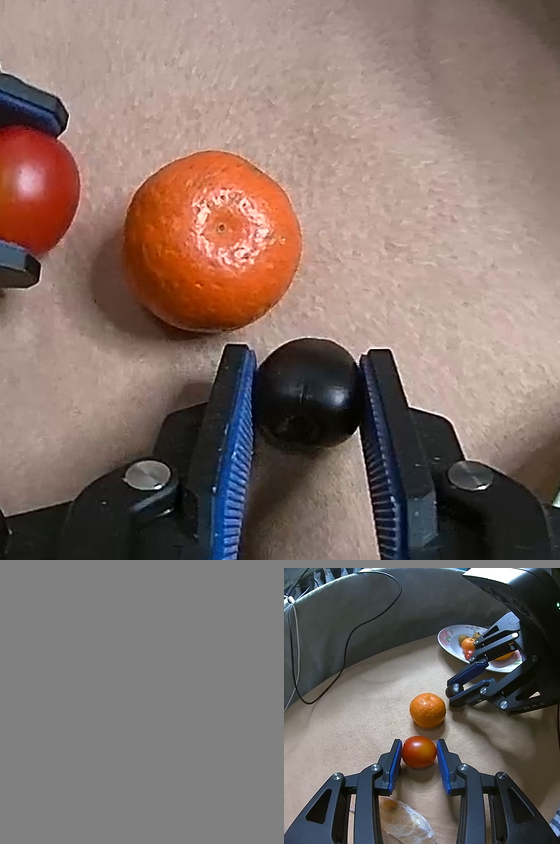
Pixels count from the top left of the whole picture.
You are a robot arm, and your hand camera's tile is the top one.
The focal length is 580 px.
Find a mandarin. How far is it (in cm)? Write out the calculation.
Location: (212, 242)
Opposite edges: (128, 284), (291, 202)
Size in the image = sqrt((291 - 128)^2 + (284 - 202)^2) = 182 px
Physical size: about 4.0 cm
Depth = focal length * physical size / size in the image = 580 * 4.0 / 182 = 12.7 cm
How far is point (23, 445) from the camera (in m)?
0.12
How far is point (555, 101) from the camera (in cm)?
17.8
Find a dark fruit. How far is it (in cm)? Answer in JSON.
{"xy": [306, 395], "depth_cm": 11.1}
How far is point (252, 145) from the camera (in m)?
0.16
